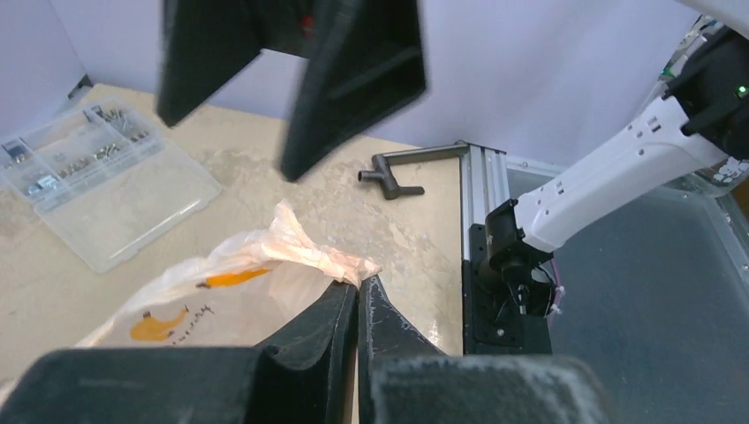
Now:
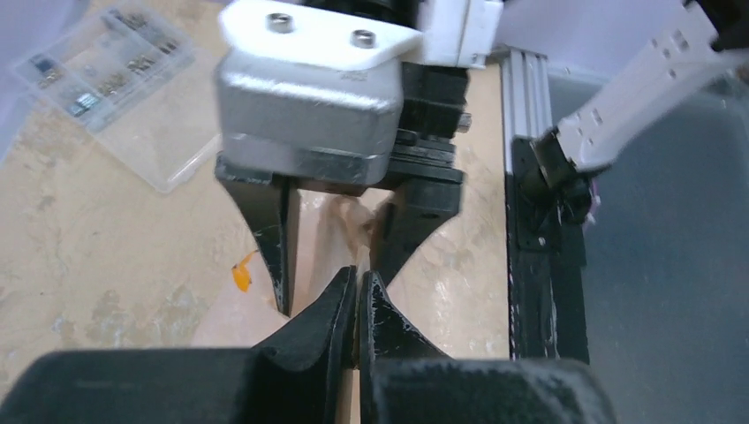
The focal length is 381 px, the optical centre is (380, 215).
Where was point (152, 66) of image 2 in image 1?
[117, 152]
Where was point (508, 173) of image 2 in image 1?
[465, 261]
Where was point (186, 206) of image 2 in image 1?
[120, 286]
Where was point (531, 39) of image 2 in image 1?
[491, 134]
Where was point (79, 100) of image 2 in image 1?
[40, 181]
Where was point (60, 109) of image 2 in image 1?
[15, 189]
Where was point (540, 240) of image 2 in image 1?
[499, 332]
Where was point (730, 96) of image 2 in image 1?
[691, 191]
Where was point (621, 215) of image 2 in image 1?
[589, 306]
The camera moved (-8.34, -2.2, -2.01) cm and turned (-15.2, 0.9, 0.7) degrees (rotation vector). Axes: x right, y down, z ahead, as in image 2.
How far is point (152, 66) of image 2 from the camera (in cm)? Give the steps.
Same point in image 1: (117, 152)
Lens distortion: small
Corrected for the turn = (117, 152) rotated by (15.2, -0.9, -0.7) degrees = (84, 43)
Shift in x = 84 - 152 = -68 px
Pixels from centre = 84 - 380 = -296 px
Depth = (focal length × move right - pixels from centre × move ahead) / shift = (381 × (-8.34) - (-296) × (-2.01)) / (-68) = (-3177.54 - 594.96) / (-68) = -3772.5 / (-68) = 55.5 cm
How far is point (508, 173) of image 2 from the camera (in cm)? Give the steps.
Same point in image 1: (465, 261)
Lens distortion: small
Corrected for the turn = (465, 261) rotated by (15.2, -0.9, -0.7) degrees = (459, 158)
Shift in x = 459 - 508 = -49 px
Pixels from centre = 459 - 380 = 79 px
Depth = (focal length × move right - pixels from centre × move ahead) / shift = (381 × (-8.34) - 79 × (-2.01)) / (-49) = (-3177.54 - (-158.79)) / (-49) = -3018.75 / (-49) = 61.6 cm
